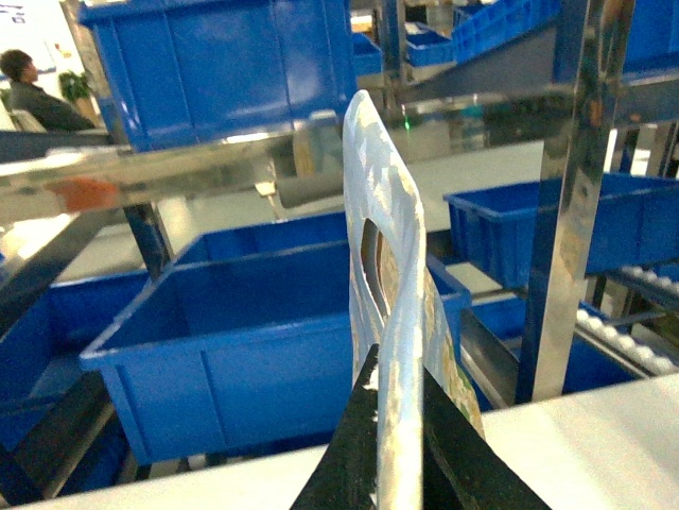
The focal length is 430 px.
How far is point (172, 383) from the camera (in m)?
0.510
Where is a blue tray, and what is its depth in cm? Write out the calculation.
Pixel: (202, 69)
Edges: (108, 78), (351, 55)
Apparent size = √((351 − 108)² + (78 − 55)²) = 244 px
True size ≈ 31.7 cm
Depth = focal length × true size / apparent size = 430 × 31.7 / 244 = 55.9 cm
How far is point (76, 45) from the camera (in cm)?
79.6
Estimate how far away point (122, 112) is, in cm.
56.5
